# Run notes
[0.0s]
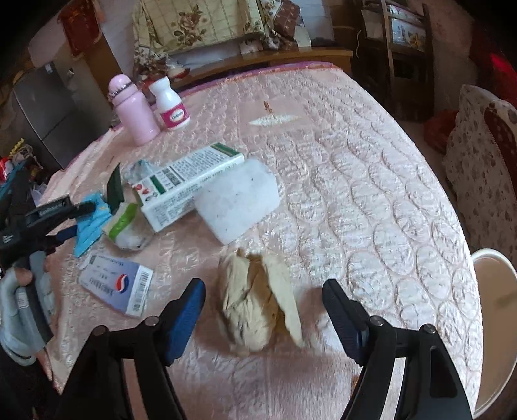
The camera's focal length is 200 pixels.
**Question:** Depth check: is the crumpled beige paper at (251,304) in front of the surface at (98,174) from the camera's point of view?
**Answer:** yes

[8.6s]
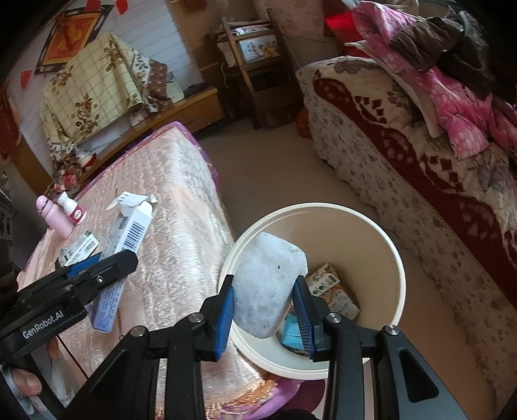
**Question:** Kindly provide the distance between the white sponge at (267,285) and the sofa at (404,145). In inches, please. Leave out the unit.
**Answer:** 18.0

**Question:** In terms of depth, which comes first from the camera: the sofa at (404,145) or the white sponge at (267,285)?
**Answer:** white sponge

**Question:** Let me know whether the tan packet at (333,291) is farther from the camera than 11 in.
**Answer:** yes

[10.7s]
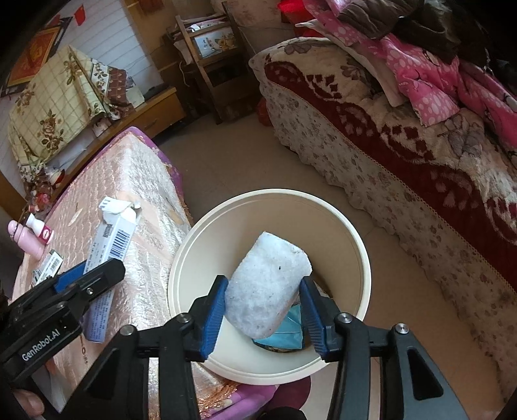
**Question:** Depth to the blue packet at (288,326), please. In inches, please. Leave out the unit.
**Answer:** 13.4

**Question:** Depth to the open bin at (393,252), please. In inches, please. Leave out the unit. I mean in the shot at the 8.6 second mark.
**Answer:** 9.2

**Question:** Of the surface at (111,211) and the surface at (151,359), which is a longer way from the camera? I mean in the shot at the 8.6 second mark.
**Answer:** surface at (111,211)

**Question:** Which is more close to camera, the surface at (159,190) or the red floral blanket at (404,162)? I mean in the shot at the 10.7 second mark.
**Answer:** red floral blanket at (404,162)

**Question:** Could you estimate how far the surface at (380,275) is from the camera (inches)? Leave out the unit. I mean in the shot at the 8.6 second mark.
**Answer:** 10.7

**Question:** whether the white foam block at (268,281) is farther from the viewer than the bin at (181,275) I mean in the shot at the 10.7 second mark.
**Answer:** no

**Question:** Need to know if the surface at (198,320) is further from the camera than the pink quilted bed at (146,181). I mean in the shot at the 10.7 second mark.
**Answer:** no

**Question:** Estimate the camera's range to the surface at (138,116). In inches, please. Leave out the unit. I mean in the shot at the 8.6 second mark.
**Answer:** 49.1

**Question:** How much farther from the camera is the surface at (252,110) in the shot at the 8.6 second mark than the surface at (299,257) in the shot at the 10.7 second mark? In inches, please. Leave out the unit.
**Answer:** 44.7

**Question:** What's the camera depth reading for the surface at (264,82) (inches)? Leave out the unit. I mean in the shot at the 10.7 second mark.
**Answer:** 23.8

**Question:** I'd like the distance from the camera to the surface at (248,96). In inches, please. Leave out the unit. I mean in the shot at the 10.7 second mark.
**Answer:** 45.5

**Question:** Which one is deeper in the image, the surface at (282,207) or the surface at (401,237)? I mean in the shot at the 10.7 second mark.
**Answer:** surface at (401,237)

